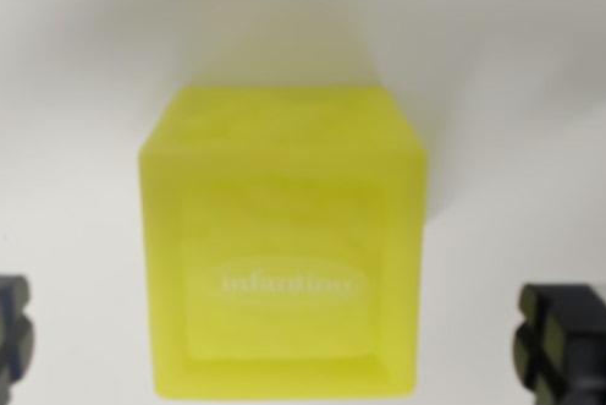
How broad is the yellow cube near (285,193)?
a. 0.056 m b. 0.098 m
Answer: a. 0.056 m
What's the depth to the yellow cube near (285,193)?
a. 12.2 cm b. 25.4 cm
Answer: a. 12.2 cm
